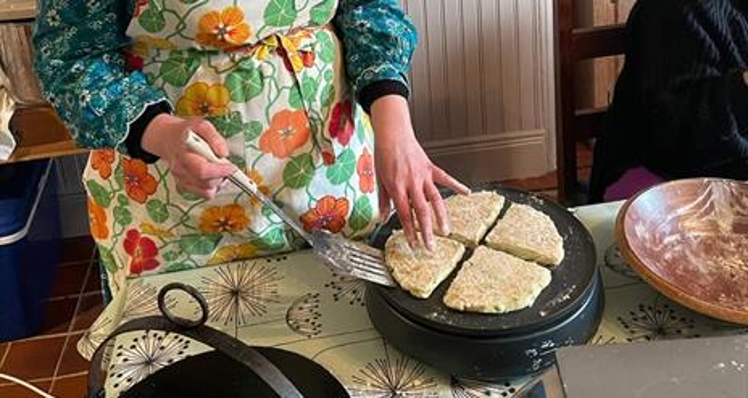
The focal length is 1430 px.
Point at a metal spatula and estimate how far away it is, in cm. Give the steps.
Position in the image: (316, 239)
Edges: (184, 139), (392, 286)
Span in the image = √((392 - 184)² + (286 - 139)²) = 255 px
True span ≈ 38.3 cm
Distance = focal length × true span / span in the image = 1430 × 38.3 / 255 = 214.8 cm
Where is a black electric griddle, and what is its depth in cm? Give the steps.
Position in the image: (497, 331)
Edges: (387, 339), (598, 281)
Span in the image = √((598 - 387)² + (339 - 281)²) = 219 px
True span ≈ 31.0 cm
Distance = focal length × true span / span in the image = 1430 × 31.0 / 219 = 202.4 cm
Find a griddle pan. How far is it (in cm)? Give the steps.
Position in the image: (519, 319)
Edges: (397, 310), (594, 255)
Span in the image = √((594 - 397)² + (310 - 255)²) = 205 px
True span ≈ 29.3 cm
Distance = focal length × true span / span in the image = 1430 × 29.3 / 205 = 204.4 cm
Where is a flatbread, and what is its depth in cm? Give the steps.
Position in the image: (495, 282)
Edges: (447, 290), (550, 276)
Span in the image = √((550 - 447)² + (290 - 276)²) = 104 px
True span ≈ 15.1 cm
Distance = focal length × true span / span in the image = 1430 × 15.1 / 104 = 207.6 cm
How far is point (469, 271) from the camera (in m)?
2.118
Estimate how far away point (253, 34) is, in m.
2.385
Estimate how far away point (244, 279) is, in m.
2.328
